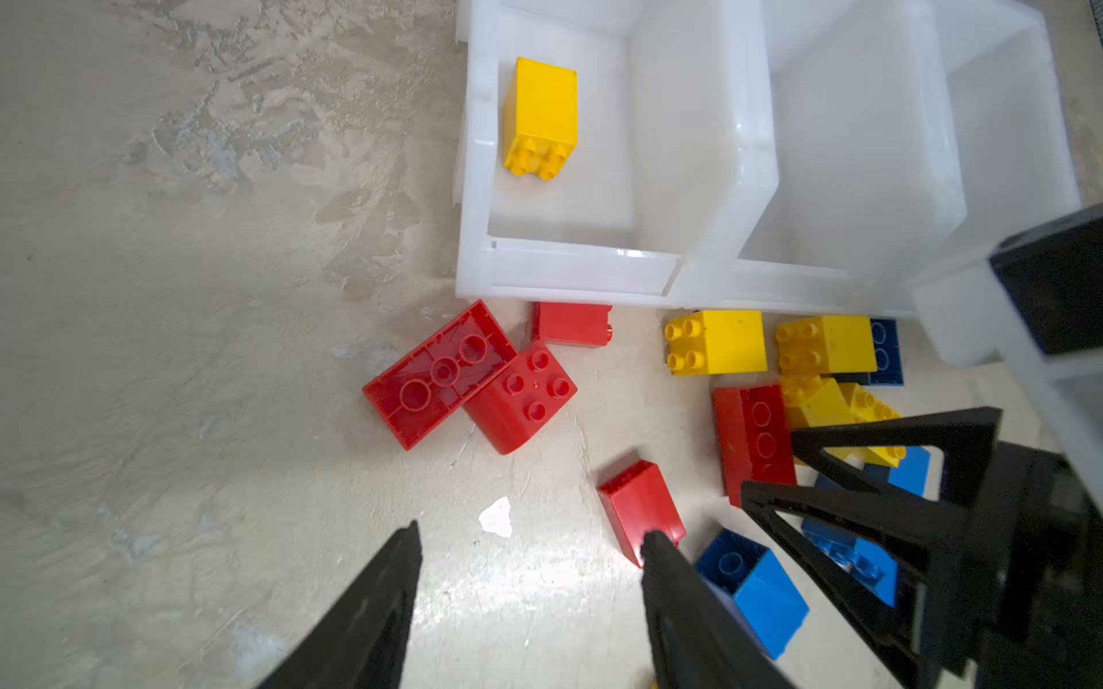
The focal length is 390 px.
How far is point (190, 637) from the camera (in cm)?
15.3
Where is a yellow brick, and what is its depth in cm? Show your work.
Position in the image: (718, 340)
Edge pixels: (713, 311), (717, 373)
Apparent size = √((717 - 713)² + (373 - 311)²) = 62 px
Real size ≈ 3.1 cm
Depth = focal length × real size / apparent size = 390 × 3.1 / 62 = 19.5 cm
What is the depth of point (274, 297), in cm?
17.7
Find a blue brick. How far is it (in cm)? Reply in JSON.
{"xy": [737, 565], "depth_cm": 20.7}
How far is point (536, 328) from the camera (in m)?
0.20
